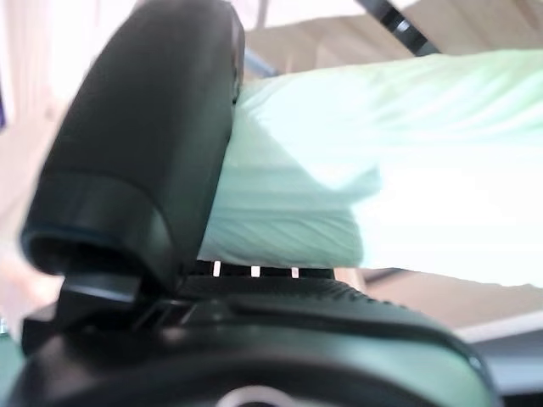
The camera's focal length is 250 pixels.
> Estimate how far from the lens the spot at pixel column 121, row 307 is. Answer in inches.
The distance from the camera to the spot at pixel column 121, row 307 is 1.9 inches.
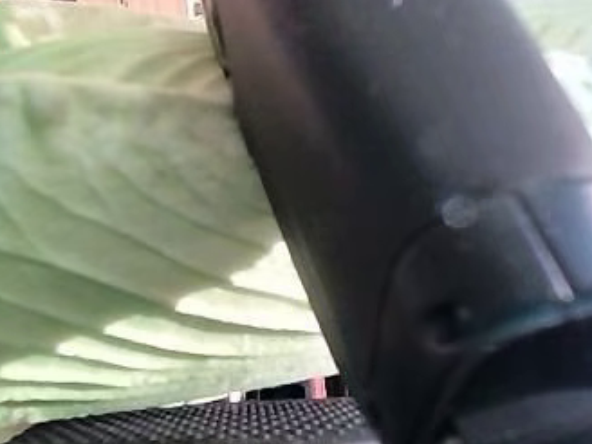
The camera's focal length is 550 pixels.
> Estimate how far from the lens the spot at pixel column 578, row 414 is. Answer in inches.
The distance from the camera to the spot at pixel column 578, row 414 is 2.4 inches.
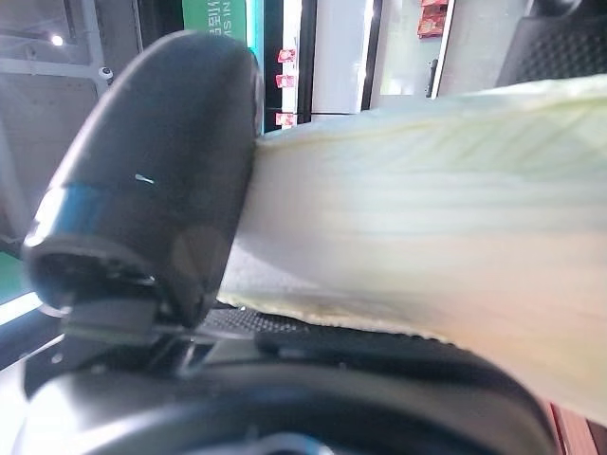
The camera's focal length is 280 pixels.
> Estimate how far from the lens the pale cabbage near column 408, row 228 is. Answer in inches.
The distance from the camera to the pale cabbage near column 408, row 228 is 2.9 inches.
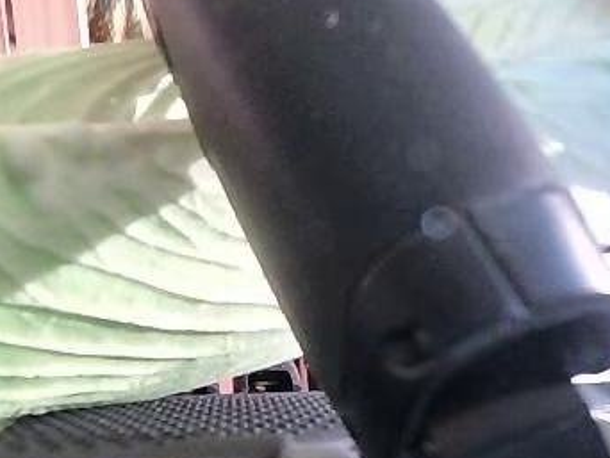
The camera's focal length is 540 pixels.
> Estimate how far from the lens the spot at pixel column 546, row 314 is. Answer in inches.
The distance from the camera to the spot at pixel column 546, row 314 is 2.2 inches.
